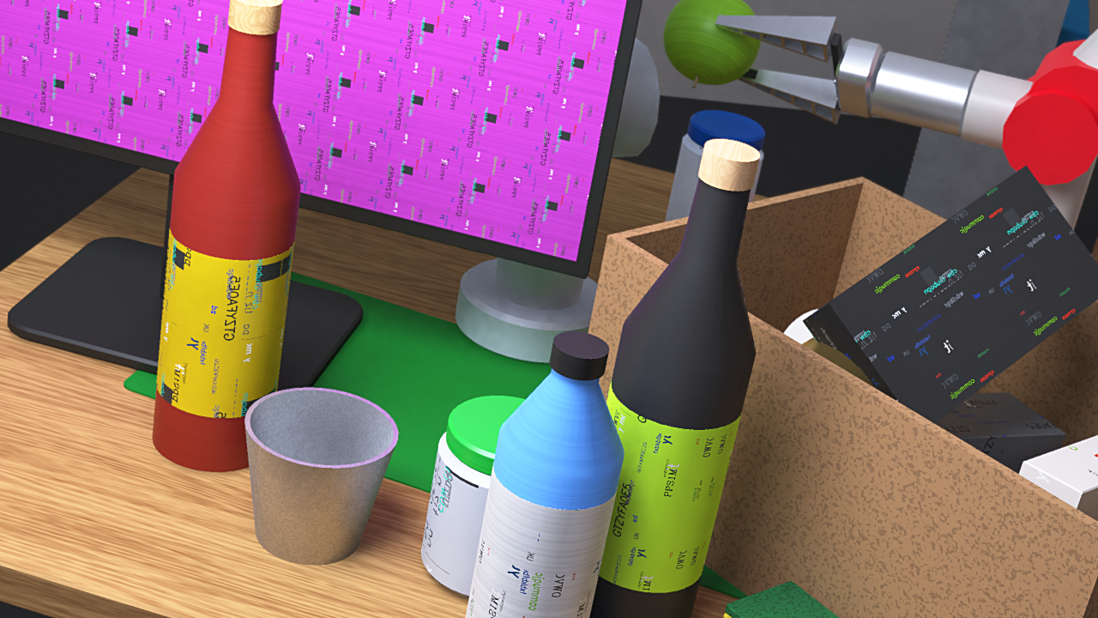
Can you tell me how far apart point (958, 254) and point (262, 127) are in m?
0.424

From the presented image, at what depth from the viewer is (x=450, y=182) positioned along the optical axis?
1254 mm

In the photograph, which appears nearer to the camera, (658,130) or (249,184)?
(249,184)

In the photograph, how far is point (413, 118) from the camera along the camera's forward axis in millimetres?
1241

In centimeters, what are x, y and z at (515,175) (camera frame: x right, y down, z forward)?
(-2.2, -8.9, 124.2)

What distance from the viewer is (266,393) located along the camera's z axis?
1176 millimetres

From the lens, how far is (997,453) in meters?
1.181

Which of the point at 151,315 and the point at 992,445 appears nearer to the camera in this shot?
the point at 992,445

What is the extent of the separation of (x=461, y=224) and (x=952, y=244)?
1.091 ft

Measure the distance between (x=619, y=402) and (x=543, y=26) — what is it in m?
0.282

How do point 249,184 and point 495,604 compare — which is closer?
point 495,604

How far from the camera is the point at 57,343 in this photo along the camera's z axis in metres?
1.280

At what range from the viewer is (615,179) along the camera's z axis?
1731mm

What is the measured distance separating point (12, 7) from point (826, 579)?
0.666 meters

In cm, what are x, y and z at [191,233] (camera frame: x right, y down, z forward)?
(-21.3, -4.5, 111.2)

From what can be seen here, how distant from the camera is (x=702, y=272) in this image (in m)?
1.007

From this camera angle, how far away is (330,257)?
1486 millimetres
